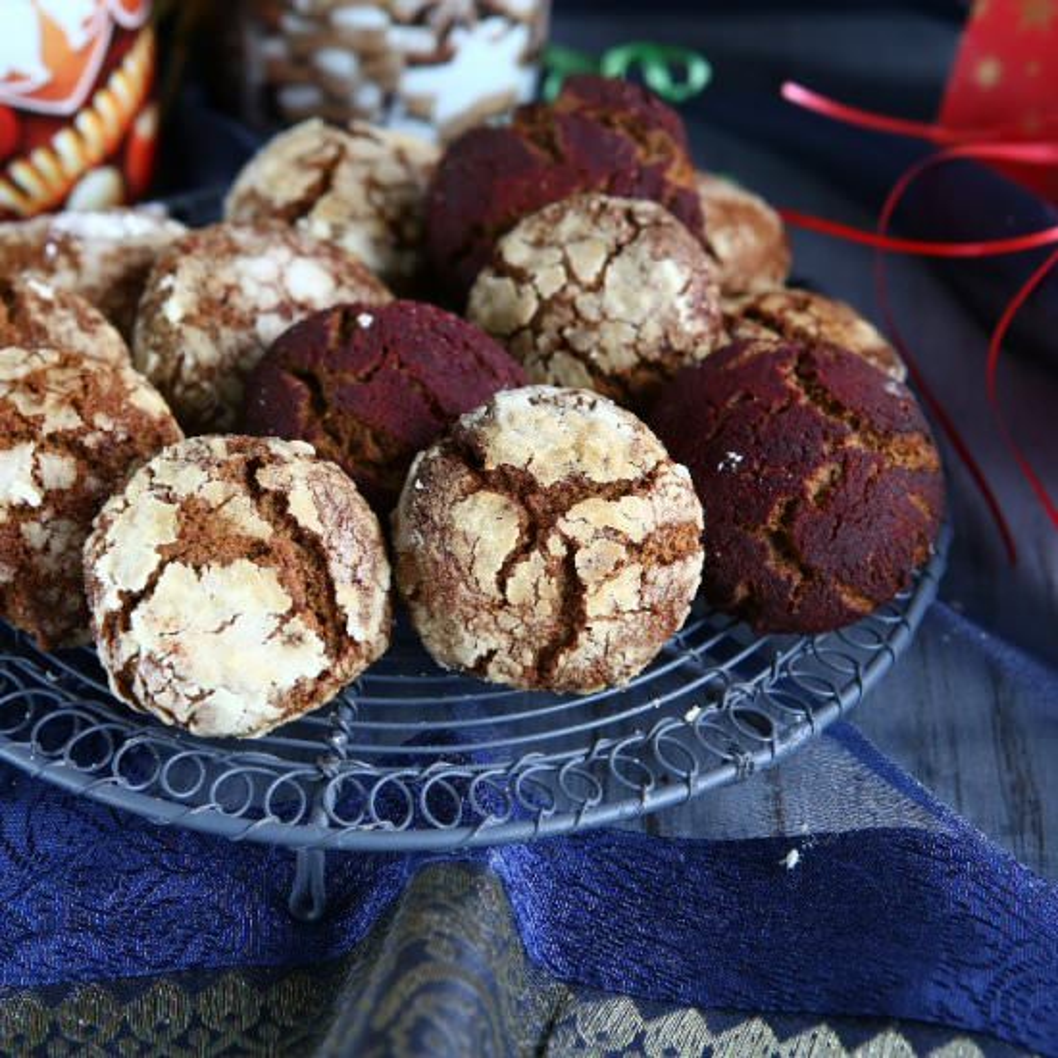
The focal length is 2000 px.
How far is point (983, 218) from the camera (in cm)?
44.2
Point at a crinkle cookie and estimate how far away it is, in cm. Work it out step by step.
Pixel: (549, 541)
Endpoints: (395, 529), (699, 556)
Size in pixels = √((699 - 395)² + (556 - 529)²) = 305 px
Real size ≈ 5.1 cm
Depth = focal length × real size / size in pixels = 2000 × 5.1 / 305 = 33.4 cm
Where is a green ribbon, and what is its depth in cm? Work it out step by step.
Pixel: (628, 58)
Endpoints: (545, 64), (710, 72)
Size in pixels = √((710 - 545)² + (72 - 64)²) = 165 px
Real size ≈ 4.3 cm
Depth = focal length × real size / size in pixels = 2000 × 4.3 / 165 = 52.1 cm
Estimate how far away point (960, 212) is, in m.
0.450
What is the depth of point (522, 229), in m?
0.385
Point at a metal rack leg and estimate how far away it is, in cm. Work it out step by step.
Pixel: (310, 885)
Endpoints: (306, 920), (312, 849)
Size in pixels = √((312 - 306)² + (920 - 849)²) = 71 px
Real size ≈ 1.2 cm
Depth = focal length × real size / size in pixels = 2000 × 1.2 / 71 = 33.8 cm
